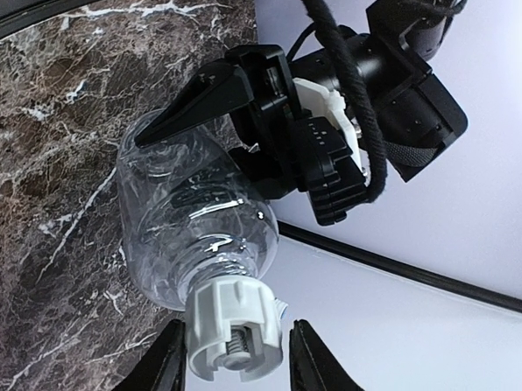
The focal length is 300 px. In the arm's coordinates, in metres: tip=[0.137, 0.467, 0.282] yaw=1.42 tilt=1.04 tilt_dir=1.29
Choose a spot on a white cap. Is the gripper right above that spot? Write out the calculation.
White cap: at (230, 322)
Where the gripper would land: (239, 333)
Gap right in the picture ~ -0.004 m
Gap up in the picture ~ 0.013 m
Picture right, in the arm's axes = (cos(yaw), sin(yaw)) = (cos(1.42), sin(1.42)) = (0.150, 0.989)
Picture up, in the arm's axes = (-sin(yaw), cos(yaw)) = (-0.989, 0.150)
Move = gap right * picture right + gap up * picture up = -0.004 * (0.150, 0.989) + 0.013 * (-0.989, 0.150) = (-0.013, -0.002) m
Goal = tip + move = (0.137, 0.467) + (-0.013, -0.002) = (0.124, 0.465) m
Distance to move = sqrt((-0.013)**2 + (-0.002)**2) = 0.013 m
Lined up (within 0.02 m)? 0.013 < 0.02, so yes
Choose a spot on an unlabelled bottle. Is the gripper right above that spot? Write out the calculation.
Unlabelled bottle: at (190, 217)
Where the gripper would land: (239, 333)
Gap right in the picture ~ 0.034 m (measured parallel to the ground, though from here the point appears left of the landing spot)
Gap up in the picture ~ 0.011 m
Picture right, in the arm's axes = (cos(yaw), sin(yaw)) = (cos(1.42), sin(1.42)) = (0.150, 0.989)
Picture up, in the arm's axes = (-sin(yaw), cos(yaw)) = (-0.989, 0.150)
Move = gap right * picture right + gap up * picture up = 0.034 * (0.150, 0.989) + 0.011 * (-0.989, 0.150) = (-0.006, 0.035) m
Goal = tip + move = (0.137, 0.467) + (-0.006, 0.035) = (0.131, 0.502) m
Distance to move = sqrt((-0.006)**2 + 0.035**2) = 0.036 m
Lined up (within 0.02 m)? 0.036 >= 0.02, so no
